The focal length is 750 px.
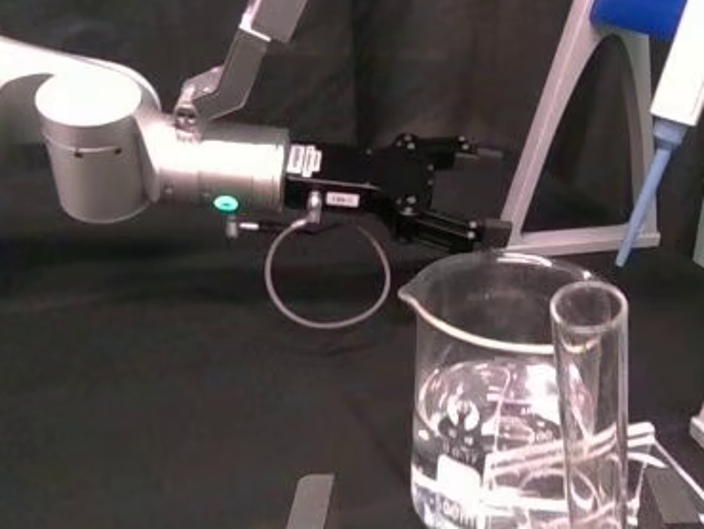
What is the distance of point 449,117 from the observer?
98.1 centimetres

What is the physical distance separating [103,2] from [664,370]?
2.232 feet

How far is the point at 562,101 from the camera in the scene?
0.604m

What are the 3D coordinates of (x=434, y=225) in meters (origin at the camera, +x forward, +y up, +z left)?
(0.473, 0.025, -0.053)

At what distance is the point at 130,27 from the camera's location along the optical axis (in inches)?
33.17

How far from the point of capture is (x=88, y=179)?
18.97 inches

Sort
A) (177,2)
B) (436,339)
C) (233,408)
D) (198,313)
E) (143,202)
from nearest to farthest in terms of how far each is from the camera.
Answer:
(436,339) < (233,408) < (143,202) < (198,313) < (177,2)

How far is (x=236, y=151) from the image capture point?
18.90 inches

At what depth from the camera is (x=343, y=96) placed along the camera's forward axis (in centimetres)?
92.0

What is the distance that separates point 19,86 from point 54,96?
0.046 meters

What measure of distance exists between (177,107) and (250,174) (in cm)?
5.8

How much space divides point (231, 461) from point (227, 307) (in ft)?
0.568

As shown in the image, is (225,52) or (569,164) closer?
(225,52)

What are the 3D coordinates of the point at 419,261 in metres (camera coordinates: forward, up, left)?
(0.638, 0.003, -0.058)

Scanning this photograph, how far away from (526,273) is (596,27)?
1.029 ft

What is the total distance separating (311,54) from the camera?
2.912ft

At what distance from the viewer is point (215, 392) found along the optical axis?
470mm

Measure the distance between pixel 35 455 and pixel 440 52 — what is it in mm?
697

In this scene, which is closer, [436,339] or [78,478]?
[436,339]

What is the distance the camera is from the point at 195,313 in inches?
22.10

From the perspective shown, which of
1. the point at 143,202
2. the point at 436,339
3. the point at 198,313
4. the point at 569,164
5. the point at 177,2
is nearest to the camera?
the point at 436,339

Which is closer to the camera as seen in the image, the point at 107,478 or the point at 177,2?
the point at 107,478

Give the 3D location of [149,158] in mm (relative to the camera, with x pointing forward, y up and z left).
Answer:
(477, 65, 124)
